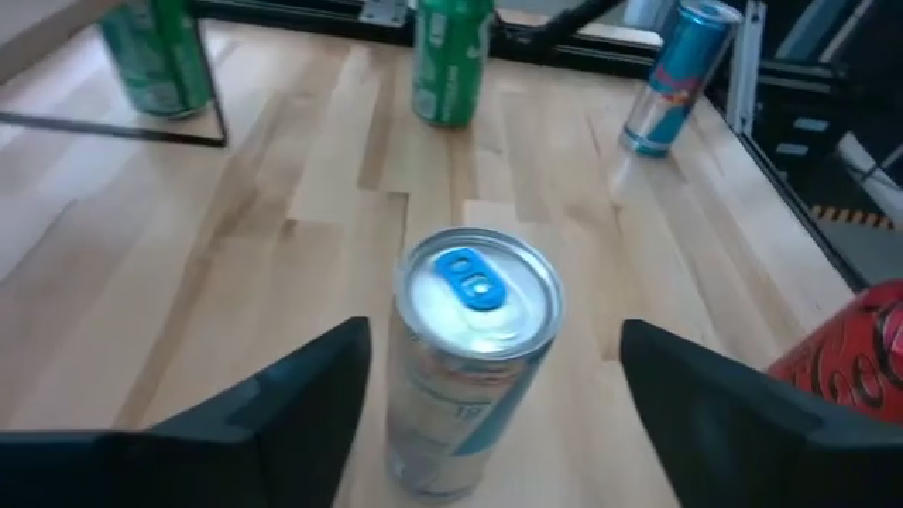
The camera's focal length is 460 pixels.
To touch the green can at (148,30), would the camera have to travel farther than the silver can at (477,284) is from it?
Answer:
Yes.
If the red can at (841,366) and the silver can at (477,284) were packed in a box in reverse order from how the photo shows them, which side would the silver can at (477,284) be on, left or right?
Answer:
Right.
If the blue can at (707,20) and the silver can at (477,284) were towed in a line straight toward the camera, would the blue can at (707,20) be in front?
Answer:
No.
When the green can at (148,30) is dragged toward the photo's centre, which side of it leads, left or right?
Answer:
Right.
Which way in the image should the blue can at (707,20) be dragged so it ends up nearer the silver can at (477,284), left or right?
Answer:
Left.
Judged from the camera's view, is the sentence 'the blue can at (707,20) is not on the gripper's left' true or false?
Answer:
True.
